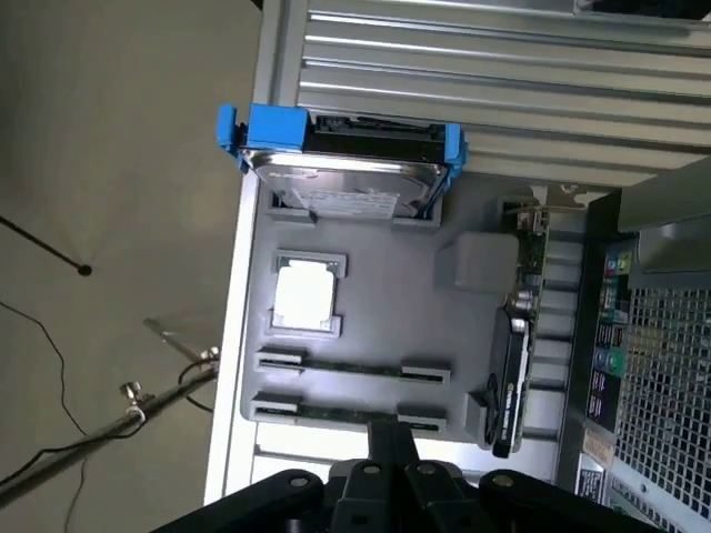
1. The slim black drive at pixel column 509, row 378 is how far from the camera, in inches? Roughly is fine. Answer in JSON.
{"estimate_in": 11}
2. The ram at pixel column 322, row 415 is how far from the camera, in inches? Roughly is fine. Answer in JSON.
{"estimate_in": 13}
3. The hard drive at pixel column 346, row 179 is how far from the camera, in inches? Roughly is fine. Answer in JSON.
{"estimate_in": 9}
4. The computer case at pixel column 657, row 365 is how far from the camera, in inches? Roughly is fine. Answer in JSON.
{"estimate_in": 10}
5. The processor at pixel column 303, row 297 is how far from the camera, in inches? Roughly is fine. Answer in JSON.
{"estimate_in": 13}
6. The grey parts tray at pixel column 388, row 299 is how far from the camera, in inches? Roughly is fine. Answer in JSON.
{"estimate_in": 14}
